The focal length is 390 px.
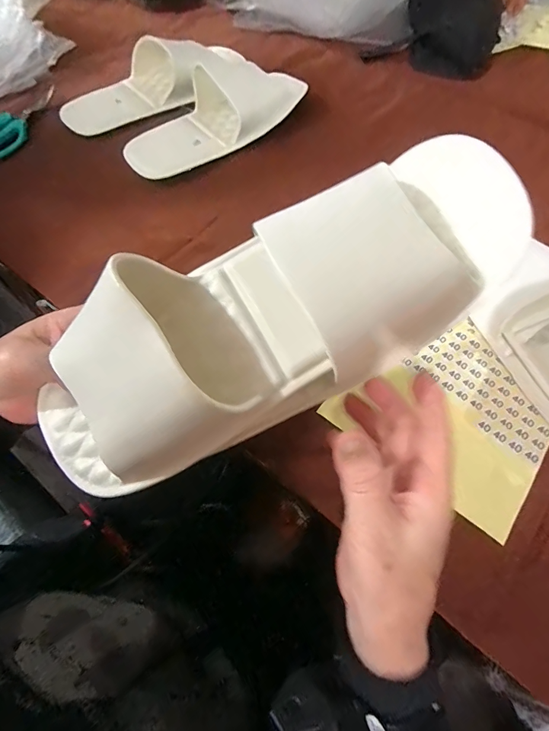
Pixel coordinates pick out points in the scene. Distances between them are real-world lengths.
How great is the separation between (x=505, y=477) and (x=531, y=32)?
0.792 metres

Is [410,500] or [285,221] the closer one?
[410,500]

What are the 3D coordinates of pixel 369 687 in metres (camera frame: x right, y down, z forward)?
(0.055, 0.187, 0.226)

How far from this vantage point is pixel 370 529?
0.202 m

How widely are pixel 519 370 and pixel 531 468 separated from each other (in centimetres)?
8.7

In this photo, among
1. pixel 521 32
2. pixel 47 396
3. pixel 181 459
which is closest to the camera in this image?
pixel 181 459

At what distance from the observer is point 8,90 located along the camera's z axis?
1.846 ft

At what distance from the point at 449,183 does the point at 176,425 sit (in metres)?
0.213

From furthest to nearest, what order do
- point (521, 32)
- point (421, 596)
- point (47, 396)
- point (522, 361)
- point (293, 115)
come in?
point (521, 32)
point (293, 115)
point (522, 361)
point (47, 396)
point (421, 596)

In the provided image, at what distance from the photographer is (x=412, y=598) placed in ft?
0.649

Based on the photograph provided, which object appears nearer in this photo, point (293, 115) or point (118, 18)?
point (293, 115)

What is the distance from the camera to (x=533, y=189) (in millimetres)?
467

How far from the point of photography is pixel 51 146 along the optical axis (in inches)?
20.82

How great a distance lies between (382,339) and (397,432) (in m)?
0.070

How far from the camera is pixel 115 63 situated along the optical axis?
61.6 centimetres

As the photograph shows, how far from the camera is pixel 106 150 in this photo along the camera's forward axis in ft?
1.723

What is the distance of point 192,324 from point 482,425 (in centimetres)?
25.7

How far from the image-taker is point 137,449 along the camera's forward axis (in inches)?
8.72

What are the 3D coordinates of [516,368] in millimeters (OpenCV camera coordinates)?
(218, 2, 352)

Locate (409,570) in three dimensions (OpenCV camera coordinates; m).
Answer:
(0.068, 0.103, 0.197)

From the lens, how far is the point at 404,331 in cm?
22.1

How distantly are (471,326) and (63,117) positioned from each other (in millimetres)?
589

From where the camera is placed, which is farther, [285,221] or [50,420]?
[50,420]
